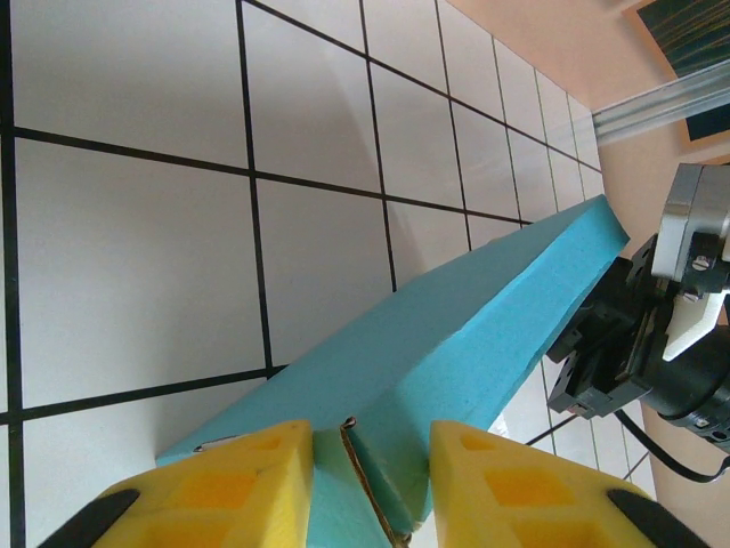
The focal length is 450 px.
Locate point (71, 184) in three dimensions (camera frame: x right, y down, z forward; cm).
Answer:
(-11.2, -3.5, 17.1)

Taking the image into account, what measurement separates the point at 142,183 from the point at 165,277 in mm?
41

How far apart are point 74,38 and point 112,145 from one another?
44mm

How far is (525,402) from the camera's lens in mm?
394

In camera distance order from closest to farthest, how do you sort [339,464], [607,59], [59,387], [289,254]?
[339,464]
[59,387]
[289,254]
[607,59]

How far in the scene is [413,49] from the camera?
354 millimetres

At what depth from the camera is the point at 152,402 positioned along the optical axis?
0.591 ft

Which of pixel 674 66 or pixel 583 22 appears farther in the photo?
pixel 674 66

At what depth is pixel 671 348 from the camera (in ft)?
0.692

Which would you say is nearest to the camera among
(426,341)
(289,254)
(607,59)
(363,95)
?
(426,341)

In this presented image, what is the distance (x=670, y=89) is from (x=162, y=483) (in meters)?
0.762

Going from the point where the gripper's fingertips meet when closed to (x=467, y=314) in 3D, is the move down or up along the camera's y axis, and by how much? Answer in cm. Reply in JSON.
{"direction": "up", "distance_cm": 2.3}

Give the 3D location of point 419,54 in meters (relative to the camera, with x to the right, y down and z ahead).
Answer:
(0.045, -0.177, 0.358)

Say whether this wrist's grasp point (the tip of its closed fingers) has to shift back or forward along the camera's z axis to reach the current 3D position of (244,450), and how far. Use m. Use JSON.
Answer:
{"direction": "back", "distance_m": 0.018}

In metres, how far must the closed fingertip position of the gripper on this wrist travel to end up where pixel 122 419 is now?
0.123

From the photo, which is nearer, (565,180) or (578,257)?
(578,257)

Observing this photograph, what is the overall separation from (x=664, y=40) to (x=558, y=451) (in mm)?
467

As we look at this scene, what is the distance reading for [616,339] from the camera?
9.00 inches

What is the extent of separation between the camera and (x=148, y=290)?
0.610 ft

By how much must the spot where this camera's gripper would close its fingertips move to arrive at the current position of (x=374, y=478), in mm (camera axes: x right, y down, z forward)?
(1, 6, -5)

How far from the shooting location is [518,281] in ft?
0.493

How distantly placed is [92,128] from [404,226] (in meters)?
0.192

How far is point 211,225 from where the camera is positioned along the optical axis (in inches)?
8.28

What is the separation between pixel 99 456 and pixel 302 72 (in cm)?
22.1

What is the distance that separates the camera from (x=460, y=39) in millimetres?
412

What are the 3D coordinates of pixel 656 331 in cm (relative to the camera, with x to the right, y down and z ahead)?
(14.3, 2.7, 21.8)

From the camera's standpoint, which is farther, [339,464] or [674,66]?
[674,66]
